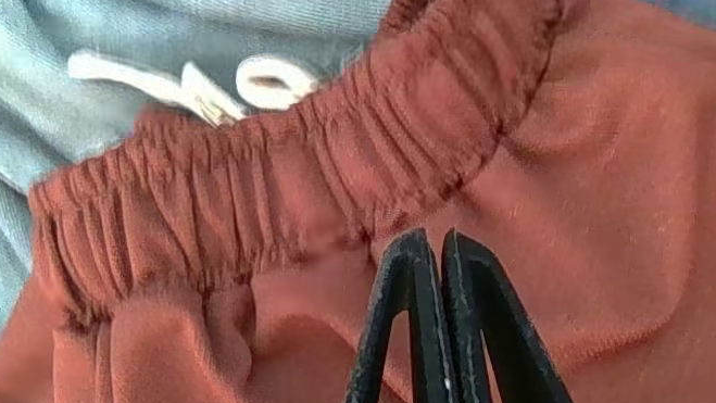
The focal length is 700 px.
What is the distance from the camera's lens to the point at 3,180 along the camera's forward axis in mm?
300

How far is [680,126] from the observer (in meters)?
0.158

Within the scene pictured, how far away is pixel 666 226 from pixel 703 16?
0.245 ft

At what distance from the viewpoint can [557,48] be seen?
0.558ft

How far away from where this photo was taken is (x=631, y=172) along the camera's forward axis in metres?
0.161

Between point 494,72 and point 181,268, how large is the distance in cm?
8.7

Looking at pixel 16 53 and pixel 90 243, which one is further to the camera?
pixel 16 53

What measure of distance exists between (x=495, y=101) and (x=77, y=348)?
0.118 meters

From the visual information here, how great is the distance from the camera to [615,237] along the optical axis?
0.160 metres

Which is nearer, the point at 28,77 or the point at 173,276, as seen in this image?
the point at 173,276

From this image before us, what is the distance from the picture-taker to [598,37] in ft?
0.548

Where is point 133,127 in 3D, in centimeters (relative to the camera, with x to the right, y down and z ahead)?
(-8.3, -2.7, 26.5)

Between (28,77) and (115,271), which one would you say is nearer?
(115,271)

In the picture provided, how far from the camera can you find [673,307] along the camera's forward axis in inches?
6.23

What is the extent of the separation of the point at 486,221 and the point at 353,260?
0.033 m

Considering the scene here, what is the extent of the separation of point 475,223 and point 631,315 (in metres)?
0.042

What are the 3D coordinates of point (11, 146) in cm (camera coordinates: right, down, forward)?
(-13.9, -2.2, 28.8)

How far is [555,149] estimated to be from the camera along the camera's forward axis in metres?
0.163

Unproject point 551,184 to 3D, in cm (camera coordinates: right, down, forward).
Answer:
(4.5, -0.4, 16.3)

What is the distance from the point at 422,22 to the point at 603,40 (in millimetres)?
44

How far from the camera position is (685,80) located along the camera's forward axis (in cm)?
15.9
